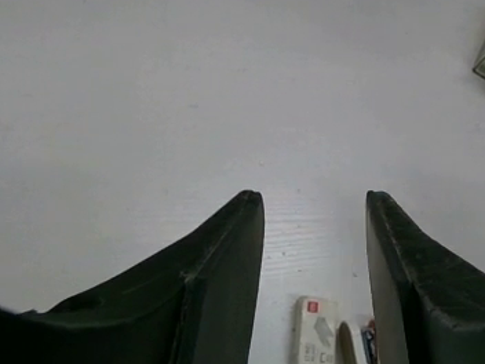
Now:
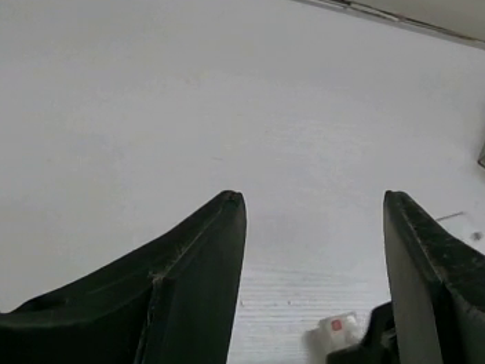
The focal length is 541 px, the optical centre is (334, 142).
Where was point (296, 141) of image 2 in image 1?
[278, 77]
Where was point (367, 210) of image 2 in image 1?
[360, 145]
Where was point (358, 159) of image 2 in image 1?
[347, 90]
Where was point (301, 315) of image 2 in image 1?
[297, 265]
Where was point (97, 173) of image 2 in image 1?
[61, 136]
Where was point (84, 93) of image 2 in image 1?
[36, 48]
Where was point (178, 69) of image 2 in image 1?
[139, 10]
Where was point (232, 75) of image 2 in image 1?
[200, 10]
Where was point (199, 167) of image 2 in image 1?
[173, 118]
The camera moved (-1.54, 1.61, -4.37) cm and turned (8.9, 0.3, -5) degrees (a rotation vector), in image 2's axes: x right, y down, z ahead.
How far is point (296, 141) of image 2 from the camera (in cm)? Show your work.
In image 1: (278, 77)
Lens distortion: small
Without the rotation = (278, 77) rotated by (-8.9, -0.3, 5) degrees = (278, 157)
Disparity in x = 278 - 296 = -18 px
Pixels from centre = 278 - 334 = -56 px
Depth = (focal length · move right - pixels from centre · move ahead) / disparity = (541 · (-1.54) - (-56) · (-4.37)) / (-18) = (-833.14 - 244.72) / (-18) = -1077.86 / (-18) = 59.9 cm
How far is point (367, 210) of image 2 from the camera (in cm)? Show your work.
In image 1: (360, 145)
Lens distortion: small
Without the rotation = (360, 145) rotated by (-8.9, -0.3, 5) degrees = (353, 232)
Disparity in y = 232 - 210 = 22 px
Pixels from centre = 232 - 142 = 90 px
Depth = (focal length · move down - pixels from centre · move ahead) / disparity = (541 · 1.61 - 90 · (-4.37)) / 22 = (871.01 - (-393.3)) / 22 = 1264.31 / 22 = 57.5 cm
